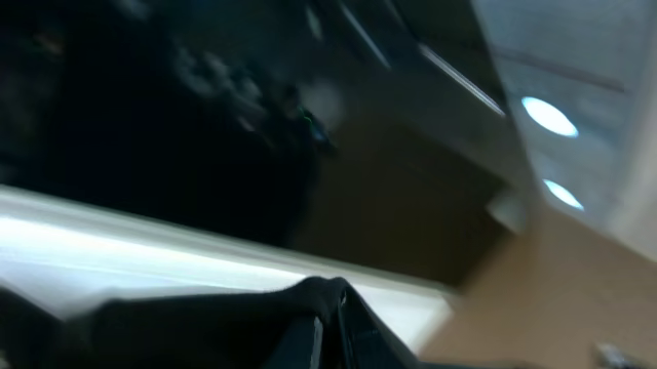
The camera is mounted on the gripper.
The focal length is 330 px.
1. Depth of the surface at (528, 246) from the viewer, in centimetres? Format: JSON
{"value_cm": 85.3}
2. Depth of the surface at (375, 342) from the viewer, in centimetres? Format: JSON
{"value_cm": 6.2}
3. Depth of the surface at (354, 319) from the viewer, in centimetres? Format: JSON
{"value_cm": 7.1}
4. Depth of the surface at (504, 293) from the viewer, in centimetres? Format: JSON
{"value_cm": 85.2}
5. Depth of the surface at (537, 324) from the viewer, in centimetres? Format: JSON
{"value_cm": 79.3}
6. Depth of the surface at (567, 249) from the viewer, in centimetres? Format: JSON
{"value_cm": 80.5}
